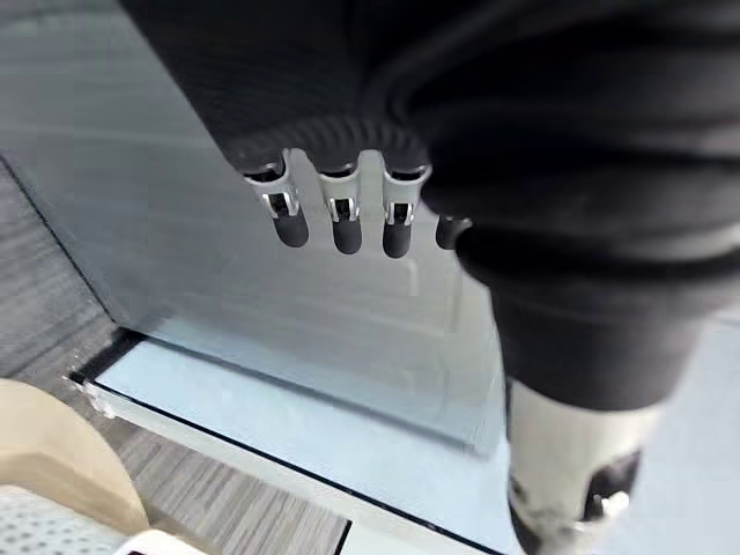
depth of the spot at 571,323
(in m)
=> 0.061 metres.
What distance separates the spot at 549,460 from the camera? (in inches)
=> 3.6 inches.
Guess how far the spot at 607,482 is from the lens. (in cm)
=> 9.5 centimetres.
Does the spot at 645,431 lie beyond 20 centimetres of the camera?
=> No.
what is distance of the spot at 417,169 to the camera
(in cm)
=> 10.6 centimetres.
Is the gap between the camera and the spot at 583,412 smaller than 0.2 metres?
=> Yes.
